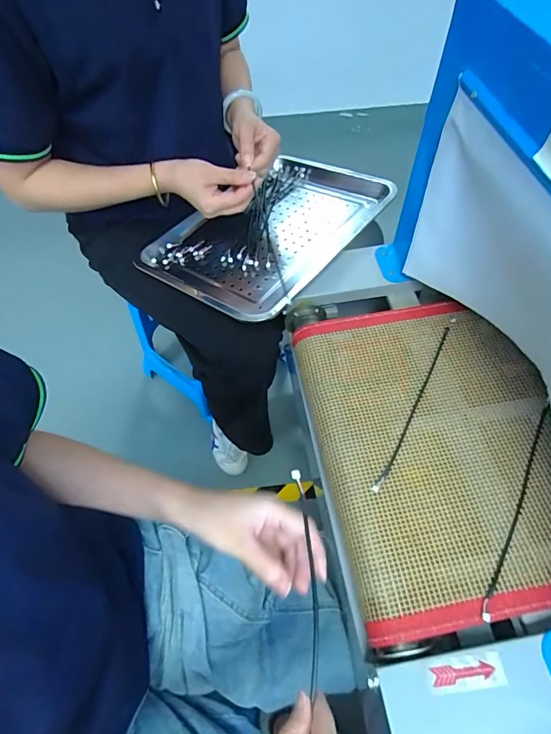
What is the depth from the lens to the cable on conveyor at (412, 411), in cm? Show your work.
Edges: (449, 328), (375, 493)
Real size across the view ~ 23.2 cm
Size in the image = sqrt((449 - 375)**2 + (493 - 328)**2) = 181 px
Focal length ~ 420 px
Depth = focal length * real size / size in the image = 420 * 23.2 / 181 = 53.8 cm
